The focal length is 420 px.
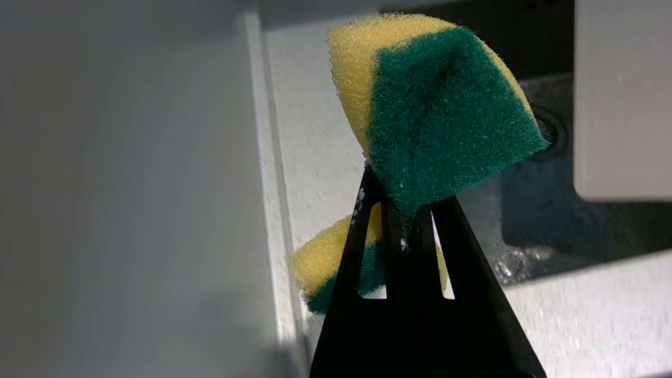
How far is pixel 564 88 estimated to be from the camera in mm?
735

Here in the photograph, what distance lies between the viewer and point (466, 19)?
624 mm

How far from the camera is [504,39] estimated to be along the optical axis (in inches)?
26.46

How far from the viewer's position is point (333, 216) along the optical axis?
43.9 cm

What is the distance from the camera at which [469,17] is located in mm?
625

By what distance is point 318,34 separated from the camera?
566mm

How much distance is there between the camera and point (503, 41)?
67.4cm

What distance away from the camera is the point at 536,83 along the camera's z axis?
0.748m
